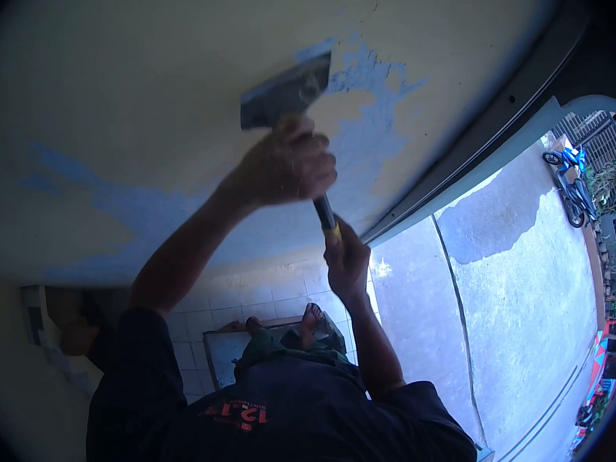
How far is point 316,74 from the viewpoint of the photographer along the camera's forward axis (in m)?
0.179

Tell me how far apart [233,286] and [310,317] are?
1.062 meters

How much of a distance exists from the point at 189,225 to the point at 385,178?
0.447 m

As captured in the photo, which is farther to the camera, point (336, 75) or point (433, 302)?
point (433, 302)

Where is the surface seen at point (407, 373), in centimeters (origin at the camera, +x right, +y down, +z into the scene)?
(115.3, 162.6, 217.1)

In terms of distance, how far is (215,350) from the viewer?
54.91 inches

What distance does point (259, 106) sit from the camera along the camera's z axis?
0.659 ft

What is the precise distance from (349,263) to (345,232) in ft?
0.154

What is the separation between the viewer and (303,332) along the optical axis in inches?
49.93

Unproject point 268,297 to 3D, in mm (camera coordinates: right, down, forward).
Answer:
(-368, 626, 2138)

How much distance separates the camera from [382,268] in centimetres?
230.7

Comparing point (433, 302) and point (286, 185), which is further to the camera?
point (433, 302)

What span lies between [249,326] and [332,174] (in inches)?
53.64

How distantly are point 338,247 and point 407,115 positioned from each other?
225mm

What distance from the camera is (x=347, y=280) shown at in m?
0.345

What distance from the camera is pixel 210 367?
4.482 feet

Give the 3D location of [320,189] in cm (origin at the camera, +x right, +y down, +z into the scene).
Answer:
(1.3, -4.3, 24.1)

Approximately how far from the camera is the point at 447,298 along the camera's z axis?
7.583 feet

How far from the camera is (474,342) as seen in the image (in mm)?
2379

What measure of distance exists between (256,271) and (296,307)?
478 mm
